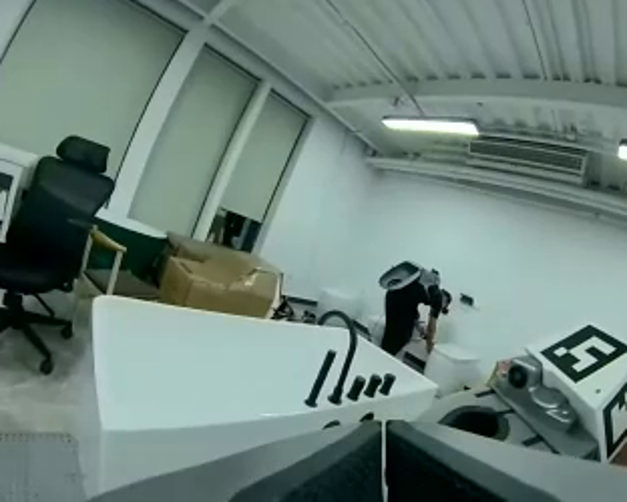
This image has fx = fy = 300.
Operator: What is the distance between the spot at pixel (328, 266) and the spot at pixel (135, 448), measured point to point?
(A) 18.79 metres
(B) 8.94 metres
(C) 39.51 metres
(D) 4.25 metres
Robot: (D)
Operator: What is the distance between the spot at pixel (563, 243) and the spot at pixel (306, 320), measured point to point?
(A) 0.56 metres
(B) 1.82 metres
(C) 3.26 metres
(D) 1.01 metres
Robot: (C)
Operator: What is the distance between the spot at pixel (487, 195) and the spot at pixel (171, 464), measured point to point?
(A) 3.91 metres
(B) 7.02 metres
Robot: (A)
Operator: Can you tell how far the spot at pixel (328, 266) is from the camera?
(A) 1.07 metres
(B) 2.25 metres
(C) 4.75 metres
(D) 0.51 metres
Robot: (C)
Operator: Pick the farther one: the spot at pixel (135, 448) or the spot at pixel (563, 243).
(A) the spot at pixel (563, 243)
(B) the spot at pixel (135, 448)
Robot: (A)
Operator: I need to know if the spot at pixel (487, 195) is closer than 2 metres to the camera.
(A) No
(B) Yes
Robot: (A)
Operator: Of the spot at pixel (306, 320) and the spot at pixel (523, 167), which is a longer way from the camera?
(A) the spot at pixel (523, 167)
(B) the spot at pixel (306, 320)
Robot: (B)
Operator: depth from camera for the spot at pixel (171, 464)
(A) 0.41 metres
(B) 0.28 metres
(C) 0.61 metres
Robot: (C)
